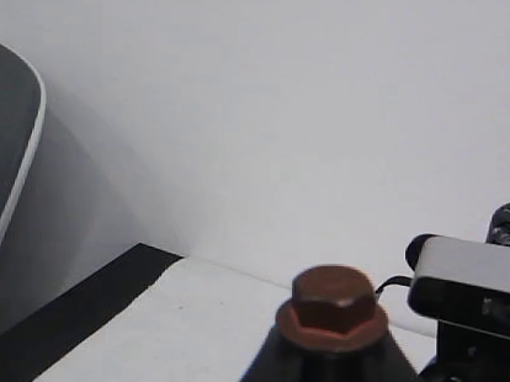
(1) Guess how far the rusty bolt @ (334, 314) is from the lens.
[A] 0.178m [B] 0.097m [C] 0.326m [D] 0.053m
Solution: [B] 0.097m
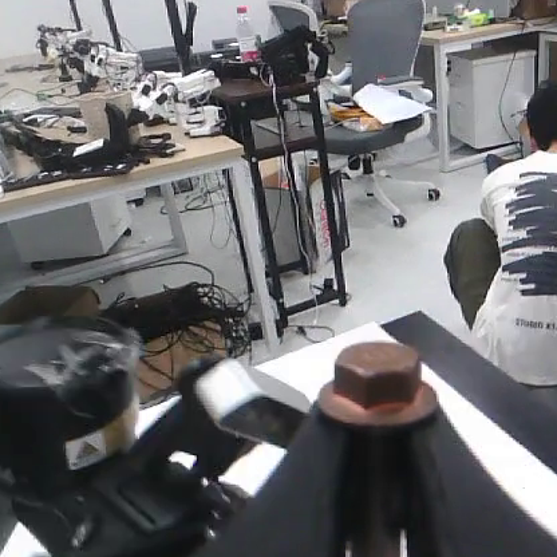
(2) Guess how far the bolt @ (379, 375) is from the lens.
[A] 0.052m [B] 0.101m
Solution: [B] 0.101m
